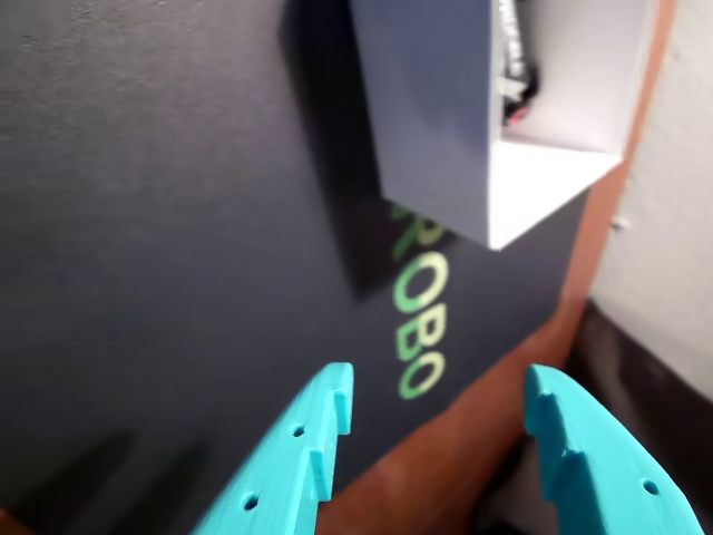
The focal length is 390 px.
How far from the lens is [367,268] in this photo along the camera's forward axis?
0.224m

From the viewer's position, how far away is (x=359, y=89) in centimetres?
17.4

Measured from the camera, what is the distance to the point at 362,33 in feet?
0.522

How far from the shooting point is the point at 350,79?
0.169 metres

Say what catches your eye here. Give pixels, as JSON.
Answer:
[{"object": "white box", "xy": [524, 195]}, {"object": "green lettering", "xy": [414, 323]}]
